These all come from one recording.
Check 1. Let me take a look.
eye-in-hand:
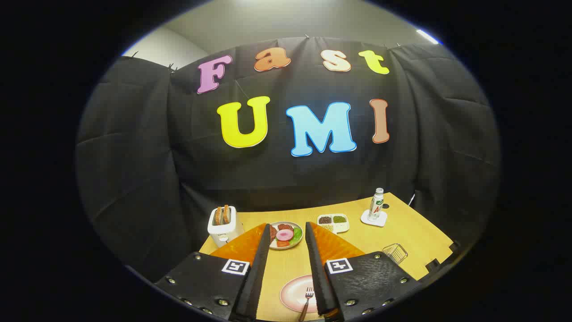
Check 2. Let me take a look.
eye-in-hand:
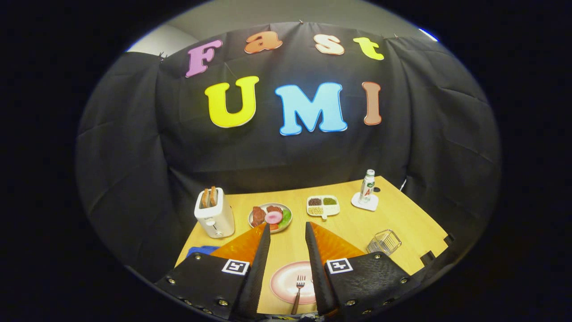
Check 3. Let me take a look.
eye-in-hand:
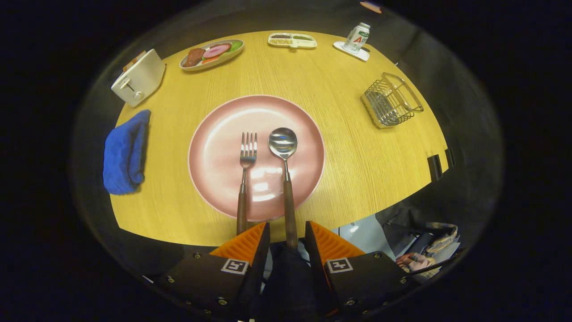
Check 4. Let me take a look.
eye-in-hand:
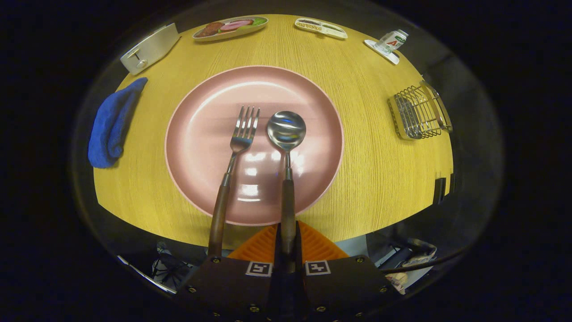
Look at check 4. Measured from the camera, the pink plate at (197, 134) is 147 millimeters away.
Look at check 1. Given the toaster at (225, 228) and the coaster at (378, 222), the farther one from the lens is the coaster.
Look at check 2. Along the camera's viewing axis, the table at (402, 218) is 500 millimeters out.
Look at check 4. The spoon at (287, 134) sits 157 millimeters from the camera.
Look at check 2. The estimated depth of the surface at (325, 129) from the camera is 767 millimeters.
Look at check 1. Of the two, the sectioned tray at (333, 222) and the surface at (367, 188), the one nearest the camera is the sectioned tray at (333, 222).
